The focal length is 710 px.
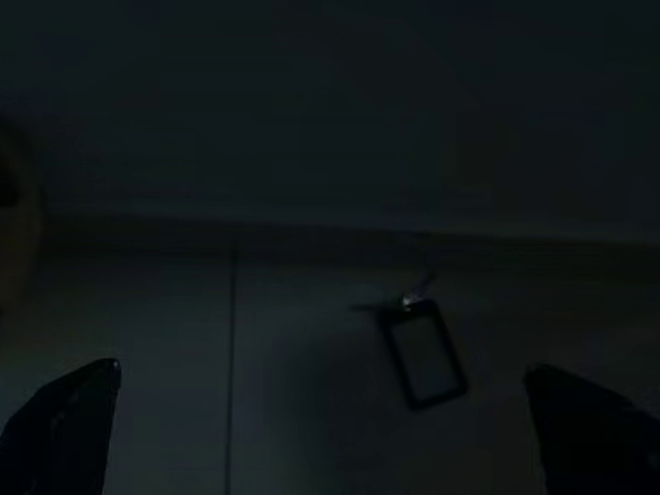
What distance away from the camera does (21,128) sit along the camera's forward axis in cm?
50.0

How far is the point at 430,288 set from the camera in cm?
74.6

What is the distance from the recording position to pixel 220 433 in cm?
65.1

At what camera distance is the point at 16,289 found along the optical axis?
541 mm

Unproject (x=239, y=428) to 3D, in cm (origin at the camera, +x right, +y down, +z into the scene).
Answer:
(-8.6, 17.2, 65.7)

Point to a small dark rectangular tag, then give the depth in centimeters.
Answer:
[427,353], 71.9 centimeters

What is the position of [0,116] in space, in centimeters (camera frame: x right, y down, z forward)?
(-23.0, -9.2, 48.5)

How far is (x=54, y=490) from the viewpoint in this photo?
0.248 ft

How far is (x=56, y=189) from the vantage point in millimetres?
577

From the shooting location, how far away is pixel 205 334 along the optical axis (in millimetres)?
682

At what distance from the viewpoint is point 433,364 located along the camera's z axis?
717 mm

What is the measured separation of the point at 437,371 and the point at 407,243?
135mm
